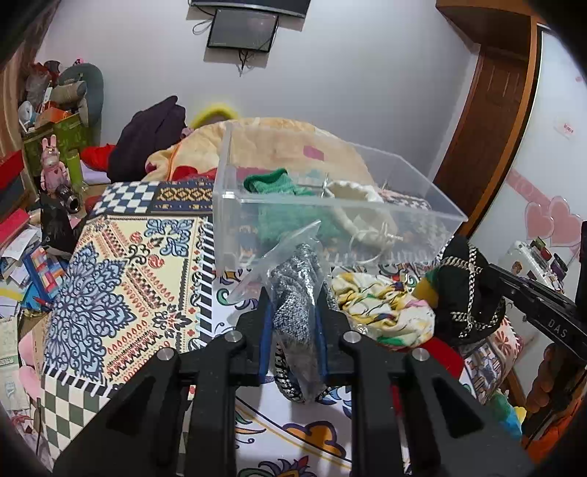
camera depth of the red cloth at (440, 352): 5 inches
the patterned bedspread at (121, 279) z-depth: 6 inches
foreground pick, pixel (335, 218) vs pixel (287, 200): pixel (287, 200)
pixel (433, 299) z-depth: 6 inches
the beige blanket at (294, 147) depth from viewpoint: 11 inches
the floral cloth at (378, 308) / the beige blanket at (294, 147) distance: 9 inches
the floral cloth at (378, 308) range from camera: 5 inches
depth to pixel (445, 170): 75 inches
